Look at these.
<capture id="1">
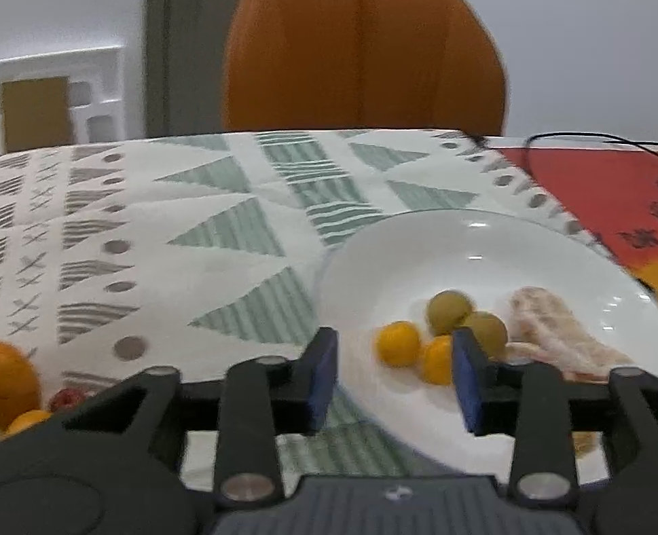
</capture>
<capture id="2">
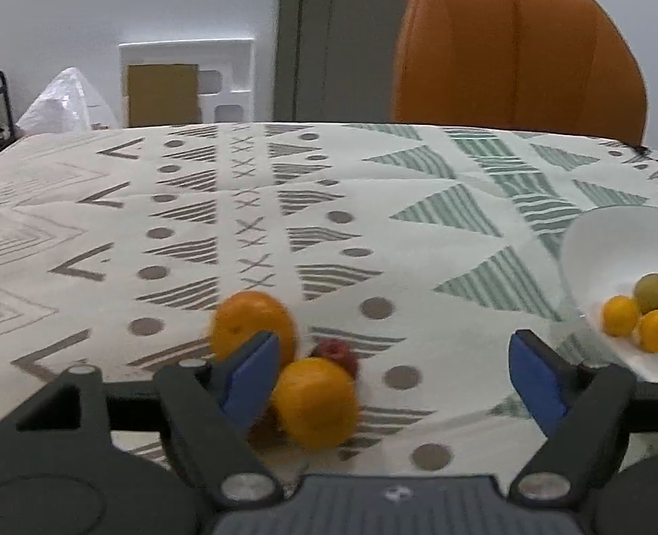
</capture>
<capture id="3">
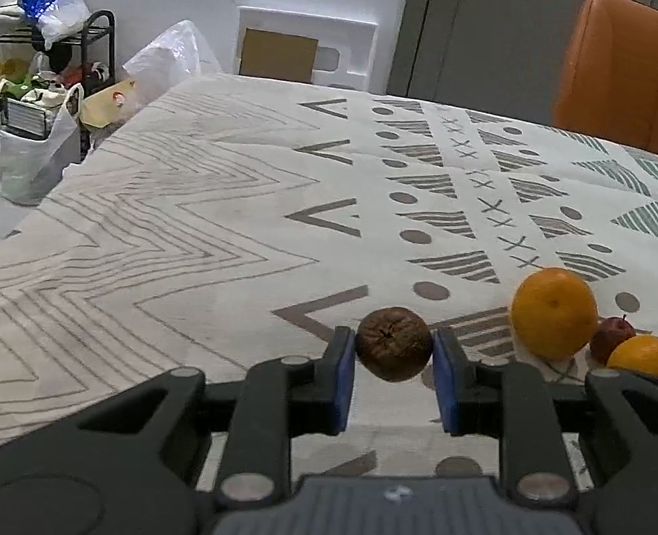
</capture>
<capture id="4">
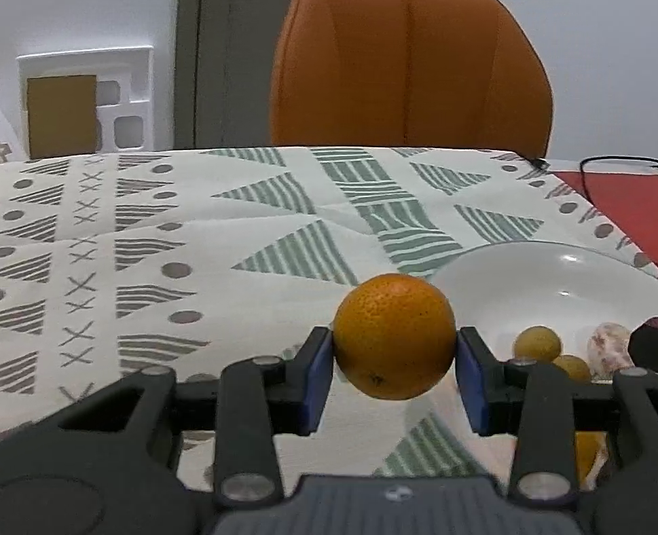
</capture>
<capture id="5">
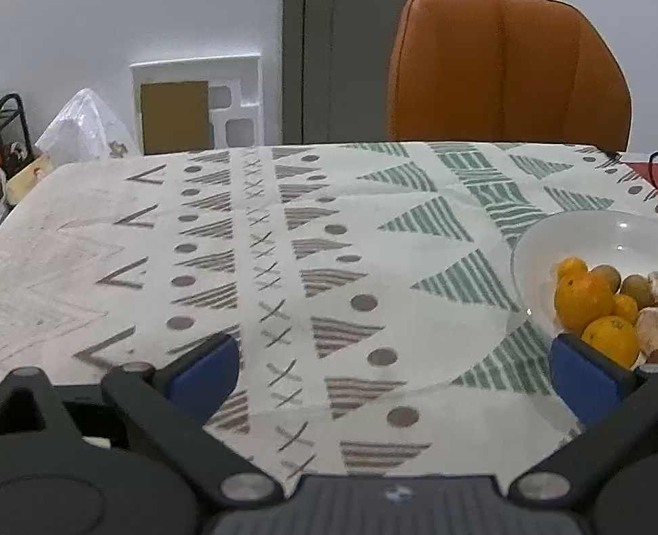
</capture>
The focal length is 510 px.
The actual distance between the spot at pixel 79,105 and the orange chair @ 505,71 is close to 52.6 in.
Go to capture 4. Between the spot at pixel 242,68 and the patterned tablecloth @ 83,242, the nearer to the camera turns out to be the patterned tablecloth @ 83,242.
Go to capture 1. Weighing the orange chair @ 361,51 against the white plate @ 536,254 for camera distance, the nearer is the white plate.
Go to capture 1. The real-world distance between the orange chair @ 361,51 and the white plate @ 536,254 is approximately 21.7 in.
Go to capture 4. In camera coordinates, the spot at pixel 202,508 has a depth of 2.4 in.
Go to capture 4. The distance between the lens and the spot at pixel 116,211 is 13.9 in.
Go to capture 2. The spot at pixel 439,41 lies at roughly 25.5 in from the camera.
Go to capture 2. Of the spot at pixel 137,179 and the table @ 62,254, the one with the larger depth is the spot at pixel 137,179.
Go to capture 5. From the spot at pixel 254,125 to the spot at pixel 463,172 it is 52.9 in.
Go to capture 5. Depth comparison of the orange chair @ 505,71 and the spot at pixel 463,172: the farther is the orange chair @ 505,71.
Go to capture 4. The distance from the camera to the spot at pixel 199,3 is 54.5 in.
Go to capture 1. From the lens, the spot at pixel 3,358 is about 7.8 in away.
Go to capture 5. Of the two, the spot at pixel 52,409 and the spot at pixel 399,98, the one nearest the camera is the spot at pixel 52,409.
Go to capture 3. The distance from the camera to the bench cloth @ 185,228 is 10.6 in.
